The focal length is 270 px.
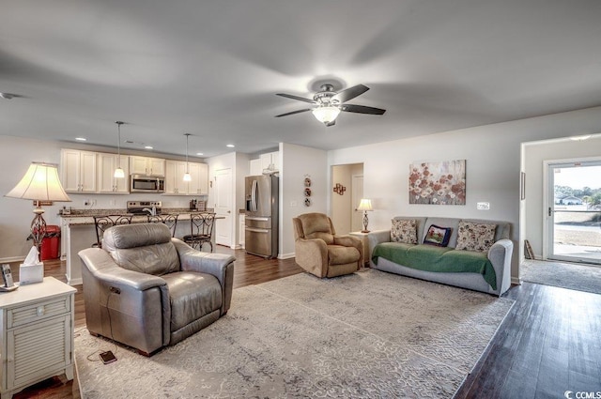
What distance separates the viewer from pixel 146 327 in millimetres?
2174

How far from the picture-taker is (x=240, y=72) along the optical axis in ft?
8.80

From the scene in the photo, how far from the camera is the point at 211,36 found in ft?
6.86

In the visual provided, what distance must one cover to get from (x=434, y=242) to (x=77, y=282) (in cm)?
566

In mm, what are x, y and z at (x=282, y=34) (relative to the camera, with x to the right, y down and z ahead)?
(-140, -1259, 2082)

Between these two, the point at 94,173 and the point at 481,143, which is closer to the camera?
the point at 481,143

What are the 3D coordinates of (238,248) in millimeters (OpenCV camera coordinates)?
(-1623, 1288, 7211)

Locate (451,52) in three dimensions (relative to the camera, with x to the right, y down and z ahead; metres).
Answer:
(1.27, -1.24, 2.30)

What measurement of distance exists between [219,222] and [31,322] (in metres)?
6.15

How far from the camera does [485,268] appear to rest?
145 inches

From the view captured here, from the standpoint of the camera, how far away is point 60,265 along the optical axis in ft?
16.7

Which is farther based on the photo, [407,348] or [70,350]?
[407,348]

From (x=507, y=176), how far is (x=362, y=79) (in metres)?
3.19

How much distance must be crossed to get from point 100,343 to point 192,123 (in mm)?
3279

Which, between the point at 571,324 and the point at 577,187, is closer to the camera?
the point at 571,324

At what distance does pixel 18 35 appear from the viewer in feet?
6.76

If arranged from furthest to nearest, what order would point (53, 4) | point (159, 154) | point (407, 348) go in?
point (159, 154) > point (407, 348) > point (53, 4)

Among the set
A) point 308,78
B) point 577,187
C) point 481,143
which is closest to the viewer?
point 308,78

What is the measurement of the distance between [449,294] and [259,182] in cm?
411

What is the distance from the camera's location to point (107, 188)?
6.36 m

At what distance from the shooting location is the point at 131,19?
1.89 metres

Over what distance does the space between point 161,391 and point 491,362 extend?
2.51m

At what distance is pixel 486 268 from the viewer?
12.0ft
